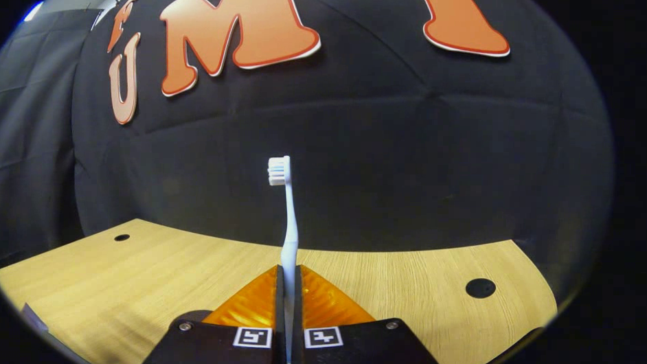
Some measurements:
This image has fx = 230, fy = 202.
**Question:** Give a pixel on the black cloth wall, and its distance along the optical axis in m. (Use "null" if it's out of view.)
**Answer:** (x=394, y=149), 0.305 m

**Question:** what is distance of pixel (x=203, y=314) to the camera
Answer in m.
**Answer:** Maybe 0.220 m.

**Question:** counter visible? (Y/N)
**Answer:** Y.

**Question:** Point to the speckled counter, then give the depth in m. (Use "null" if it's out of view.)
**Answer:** null

